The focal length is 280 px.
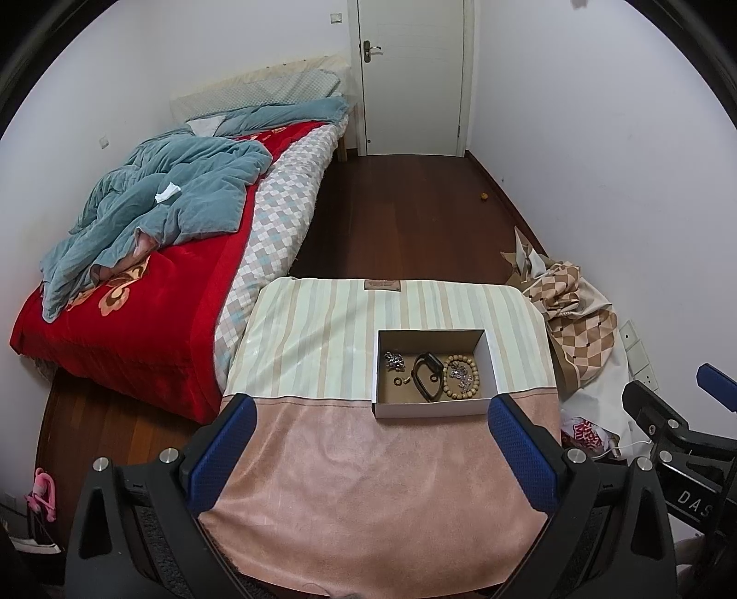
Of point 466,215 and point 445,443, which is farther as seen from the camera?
point 466,215

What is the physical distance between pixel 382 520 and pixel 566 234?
1279mm

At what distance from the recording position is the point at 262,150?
34.87 inches

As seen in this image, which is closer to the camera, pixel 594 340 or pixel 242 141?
pixel 594 340

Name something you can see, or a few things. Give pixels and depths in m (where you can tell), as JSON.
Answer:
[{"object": "wooden bead bracelet", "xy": [461, 379]}, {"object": "brown floor", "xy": [399, 223], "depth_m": 1.508}, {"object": "black band", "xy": [426, 374]}]

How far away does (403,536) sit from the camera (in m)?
0.301

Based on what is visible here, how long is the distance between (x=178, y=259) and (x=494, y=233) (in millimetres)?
1495

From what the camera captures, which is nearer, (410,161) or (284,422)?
(284,422)

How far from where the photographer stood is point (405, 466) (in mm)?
369

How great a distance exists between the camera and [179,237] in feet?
2.166

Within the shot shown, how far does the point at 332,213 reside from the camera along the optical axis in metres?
1.588

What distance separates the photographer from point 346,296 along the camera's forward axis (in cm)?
57.0

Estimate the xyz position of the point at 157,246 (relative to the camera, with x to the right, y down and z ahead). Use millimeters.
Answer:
(-636, -199, 652)

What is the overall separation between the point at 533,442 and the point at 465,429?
36.3 cm

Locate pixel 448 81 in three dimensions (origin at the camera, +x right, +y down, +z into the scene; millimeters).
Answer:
(609, -1811, 1605)

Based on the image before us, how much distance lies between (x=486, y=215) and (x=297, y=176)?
1168 millimetres

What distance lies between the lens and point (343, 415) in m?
0.423

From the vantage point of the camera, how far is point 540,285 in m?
0.820
